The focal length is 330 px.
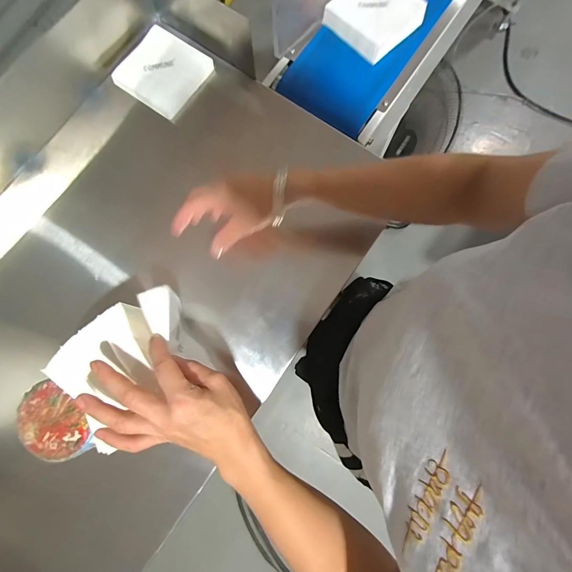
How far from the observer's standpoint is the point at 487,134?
143.7cm

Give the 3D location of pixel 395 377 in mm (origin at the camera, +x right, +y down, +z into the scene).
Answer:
(82, 69, 245)

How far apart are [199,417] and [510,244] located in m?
0.279

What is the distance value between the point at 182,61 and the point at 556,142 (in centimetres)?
159.2

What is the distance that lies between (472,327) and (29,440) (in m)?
0.439

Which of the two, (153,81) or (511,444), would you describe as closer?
(511,444)

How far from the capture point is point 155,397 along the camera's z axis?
29.3cm

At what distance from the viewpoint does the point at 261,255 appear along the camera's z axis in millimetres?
527

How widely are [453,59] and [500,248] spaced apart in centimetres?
180.0

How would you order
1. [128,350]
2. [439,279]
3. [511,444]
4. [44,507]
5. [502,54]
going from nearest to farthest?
[511,444], [439,279], [128,350], [44,507], [502,54]

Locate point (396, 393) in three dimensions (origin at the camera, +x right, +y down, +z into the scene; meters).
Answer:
(0.080, 0.078, 0.236)

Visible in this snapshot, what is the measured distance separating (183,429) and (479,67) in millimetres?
1871

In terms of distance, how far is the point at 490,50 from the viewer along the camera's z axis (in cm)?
148.4

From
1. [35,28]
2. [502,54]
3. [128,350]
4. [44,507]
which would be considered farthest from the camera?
[502,54]

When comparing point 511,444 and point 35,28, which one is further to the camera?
point 35,28

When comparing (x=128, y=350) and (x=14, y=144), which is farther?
(x=14, y=144)

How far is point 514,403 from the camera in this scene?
0.170 metres

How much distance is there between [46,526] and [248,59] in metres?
0.833

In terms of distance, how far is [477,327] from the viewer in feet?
0.682

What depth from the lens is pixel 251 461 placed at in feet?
0.995

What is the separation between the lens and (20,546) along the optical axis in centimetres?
50.7

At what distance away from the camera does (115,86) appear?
20.69 inches

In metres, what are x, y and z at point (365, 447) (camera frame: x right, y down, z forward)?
(0.060, 0.122, 0.245)
